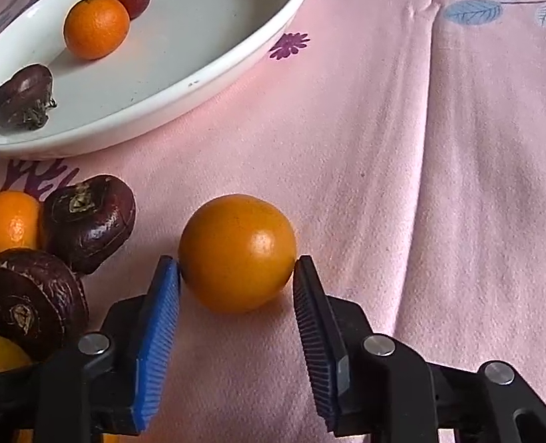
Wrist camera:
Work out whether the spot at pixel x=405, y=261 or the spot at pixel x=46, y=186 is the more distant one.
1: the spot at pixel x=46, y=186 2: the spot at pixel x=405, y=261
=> 1
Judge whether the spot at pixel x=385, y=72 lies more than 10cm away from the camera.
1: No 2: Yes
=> 2
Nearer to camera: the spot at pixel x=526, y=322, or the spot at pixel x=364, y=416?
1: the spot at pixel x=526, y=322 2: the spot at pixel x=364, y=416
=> 2
